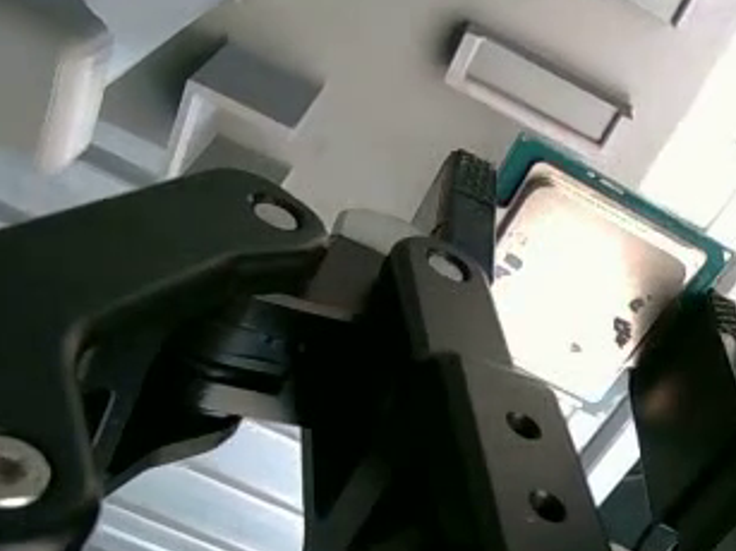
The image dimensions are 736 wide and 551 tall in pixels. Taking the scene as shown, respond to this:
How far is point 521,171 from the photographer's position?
141mm

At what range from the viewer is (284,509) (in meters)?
0.431

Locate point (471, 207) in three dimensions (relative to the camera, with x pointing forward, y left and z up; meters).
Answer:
(0.134, -0.015, 0.009)

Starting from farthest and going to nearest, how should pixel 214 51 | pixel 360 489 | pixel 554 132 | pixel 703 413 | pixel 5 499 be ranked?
1. pixel 214 51
2. pixel 554 132
3. pixel 703 413
4. pixel 360 489
5. pixel 5 499

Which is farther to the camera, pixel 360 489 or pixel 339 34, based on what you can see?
pixel 339 34

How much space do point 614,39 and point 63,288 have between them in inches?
9.55

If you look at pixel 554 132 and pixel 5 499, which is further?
pixel 554 132

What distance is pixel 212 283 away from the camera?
9.9cm

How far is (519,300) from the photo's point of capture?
0.485 ft

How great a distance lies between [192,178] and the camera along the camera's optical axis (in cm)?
11.2

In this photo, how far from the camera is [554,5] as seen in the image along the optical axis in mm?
294

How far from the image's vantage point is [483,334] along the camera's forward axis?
10.3cm

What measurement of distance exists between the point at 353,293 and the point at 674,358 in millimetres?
59

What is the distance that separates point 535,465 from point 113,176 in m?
0.303

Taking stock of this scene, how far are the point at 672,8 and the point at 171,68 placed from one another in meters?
0.160

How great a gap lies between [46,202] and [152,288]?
29.8cm

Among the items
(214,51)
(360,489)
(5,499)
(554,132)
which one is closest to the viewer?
(5,499)

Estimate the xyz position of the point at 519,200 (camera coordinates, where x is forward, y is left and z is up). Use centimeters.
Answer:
(14.1, -2.3, 1.1)

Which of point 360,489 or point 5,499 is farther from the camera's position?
point 360,489

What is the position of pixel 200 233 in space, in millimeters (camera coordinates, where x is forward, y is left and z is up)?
(103, 17, 4)

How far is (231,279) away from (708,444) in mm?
70

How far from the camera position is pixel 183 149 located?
0.300 metres

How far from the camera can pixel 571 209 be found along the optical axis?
141 mm
